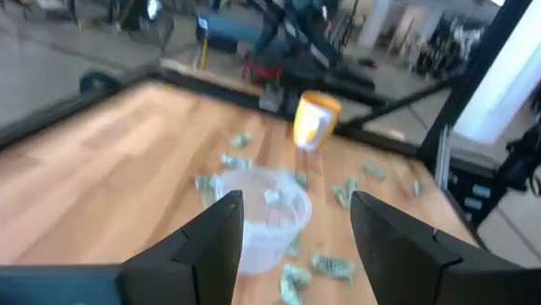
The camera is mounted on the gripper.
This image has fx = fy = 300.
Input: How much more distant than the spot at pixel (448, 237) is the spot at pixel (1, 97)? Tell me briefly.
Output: 1574 mm, approximately.
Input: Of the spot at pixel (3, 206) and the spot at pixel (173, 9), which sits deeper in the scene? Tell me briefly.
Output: The spot at pixel (173, 9) is farther.
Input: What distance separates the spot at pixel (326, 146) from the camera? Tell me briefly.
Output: Roughly 532 mm.
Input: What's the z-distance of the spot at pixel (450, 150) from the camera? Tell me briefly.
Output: It's 636 mm away.
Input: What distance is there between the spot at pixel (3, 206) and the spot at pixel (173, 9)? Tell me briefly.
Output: approx 3532 mm
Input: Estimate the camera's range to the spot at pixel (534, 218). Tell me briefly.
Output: About 1879 mm.
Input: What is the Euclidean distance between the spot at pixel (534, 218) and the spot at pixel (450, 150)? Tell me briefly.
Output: Roughly 1848 mm.
